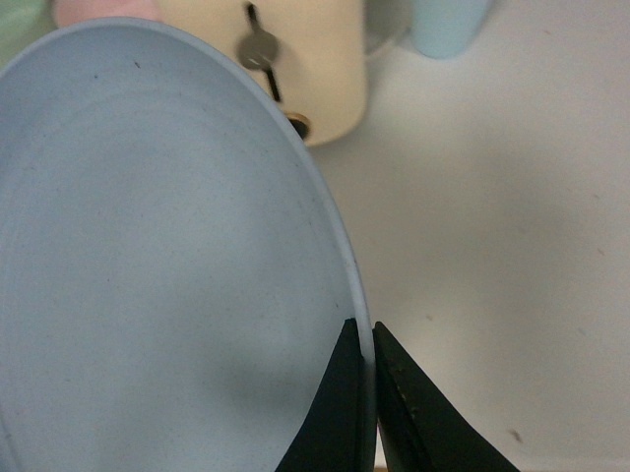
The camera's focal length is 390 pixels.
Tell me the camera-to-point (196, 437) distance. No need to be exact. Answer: Looking through the camera, point (196, 437) is about 13 cm away.
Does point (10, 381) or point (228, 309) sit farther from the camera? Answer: Depth comparison of point (10, 381) and point (228, 309): the farther is point (10, 381).
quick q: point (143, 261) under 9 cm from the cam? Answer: no
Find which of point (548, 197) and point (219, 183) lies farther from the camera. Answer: Of point (548, 197) and point (219, 183), the more distant from the viewpoint is point (548, 197).
